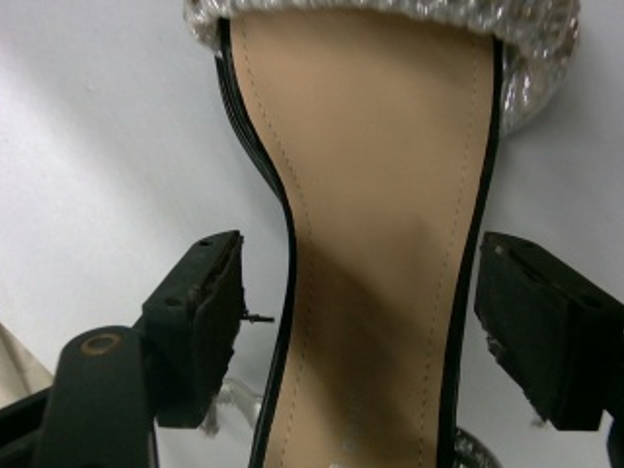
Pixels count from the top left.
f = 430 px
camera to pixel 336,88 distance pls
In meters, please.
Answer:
Around 0.123 m.
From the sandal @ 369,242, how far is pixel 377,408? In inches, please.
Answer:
Best guess: 1.8 in.
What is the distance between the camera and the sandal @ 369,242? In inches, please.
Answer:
The sandal @ 369,242 sits about 4.7 in away.
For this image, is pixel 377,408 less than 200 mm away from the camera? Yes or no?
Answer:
yes
